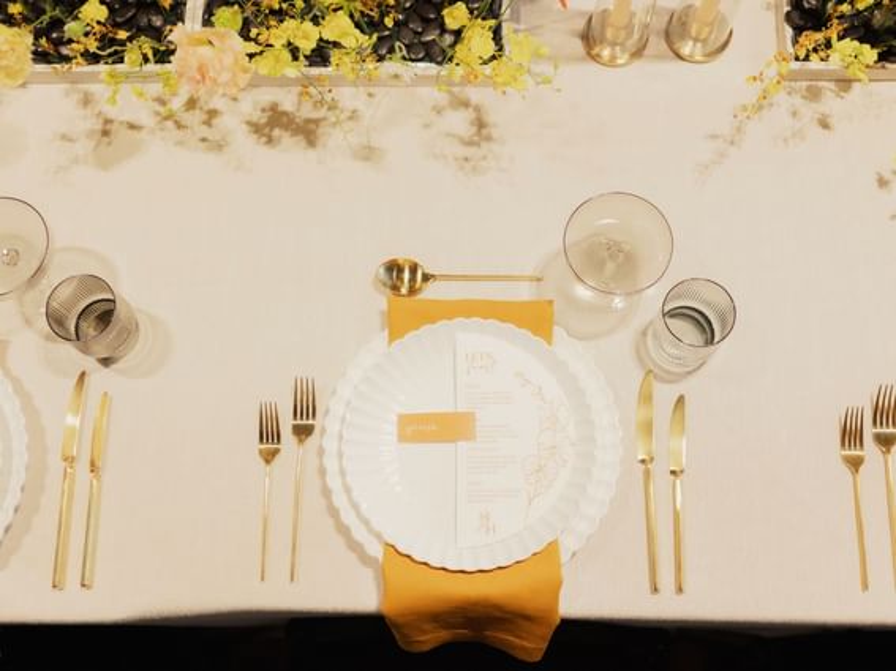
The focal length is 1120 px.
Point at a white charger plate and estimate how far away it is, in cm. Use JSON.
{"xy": [598, 447], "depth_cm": 117.0}
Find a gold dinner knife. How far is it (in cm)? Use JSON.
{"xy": [647, 471], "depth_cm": 118.9}
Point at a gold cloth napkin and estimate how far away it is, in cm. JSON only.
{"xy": [481, 592], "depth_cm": 113.2}
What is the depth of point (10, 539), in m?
1.166
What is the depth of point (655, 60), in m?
1.346
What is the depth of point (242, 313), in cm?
125.8
